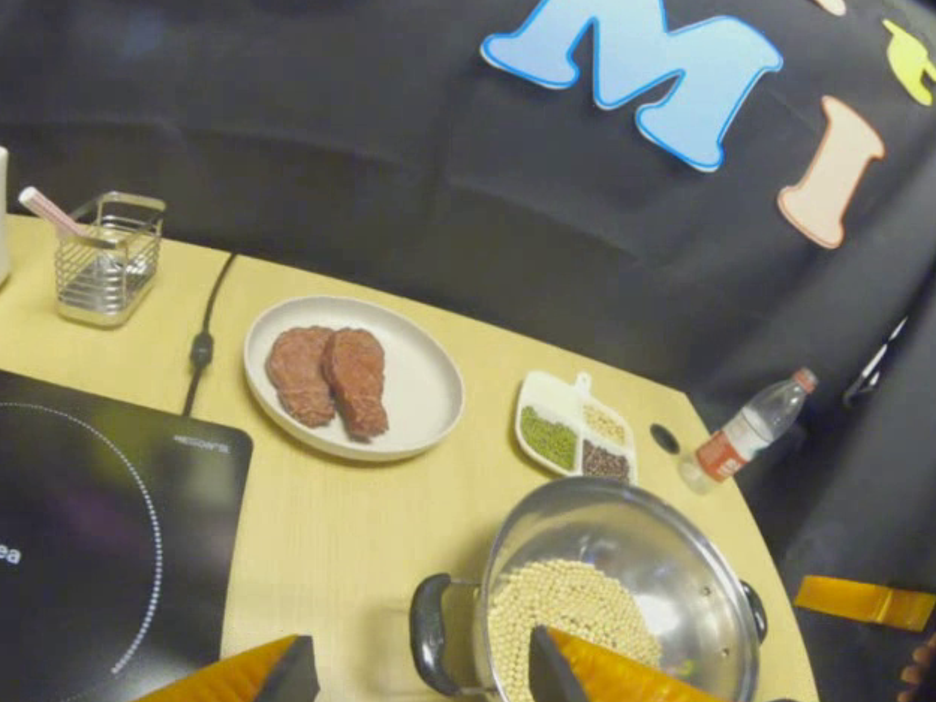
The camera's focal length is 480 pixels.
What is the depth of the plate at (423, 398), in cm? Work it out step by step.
Actual span ≈ 21.9 cm
Edges: (249, 333), (455, 424)
Apparent span = √((455 - 249)² + (424 - 333)²) = 225 px
Distance from the camera = focal length · actual span / apparent span = 480 · 21.9 / 225 = 46.7 cm
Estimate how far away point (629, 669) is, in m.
0.11
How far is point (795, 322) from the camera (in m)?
0.72
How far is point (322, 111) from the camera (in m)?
0.43
